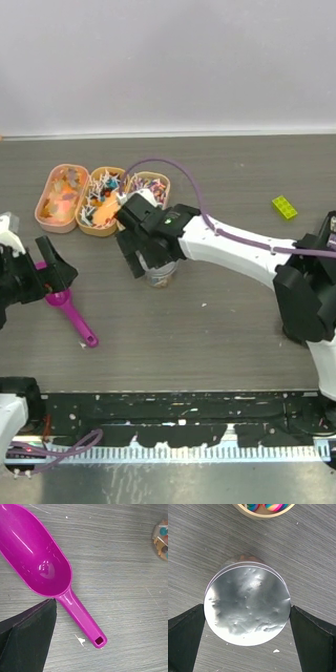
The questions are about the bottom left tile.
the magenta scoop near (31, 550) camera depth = 10.0 in
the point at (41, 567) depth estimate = 10.9 in
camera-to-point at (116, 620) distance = 13.1 in
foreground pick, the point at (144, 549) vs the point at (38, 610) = the point at (38, 610)
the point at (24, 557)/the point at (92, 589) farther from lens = the point at (92, 589)
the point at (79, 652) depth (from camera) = 12.5 in
